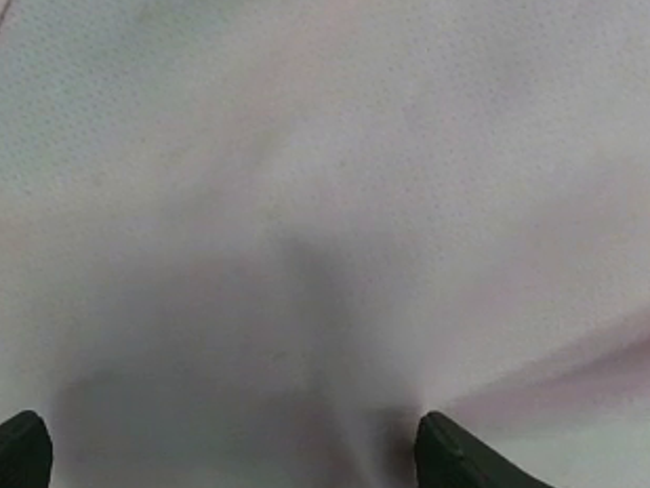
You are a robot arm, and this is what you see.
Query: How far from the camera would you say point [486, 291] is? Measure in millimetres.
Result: Depth: 151mm.
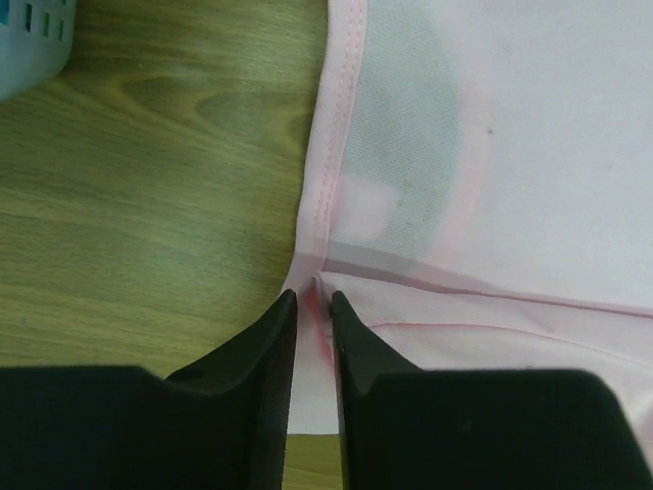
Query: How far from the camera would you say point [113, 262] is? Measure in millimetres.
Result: Depth: 169mm.
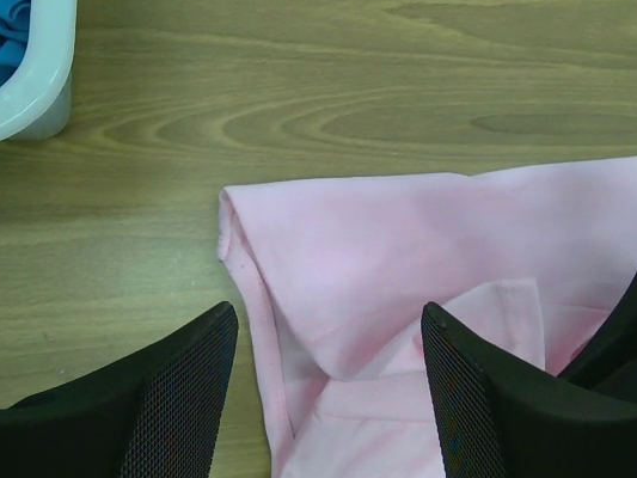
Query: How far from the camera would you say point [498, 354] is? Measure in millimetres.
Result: Depth: 96mm.
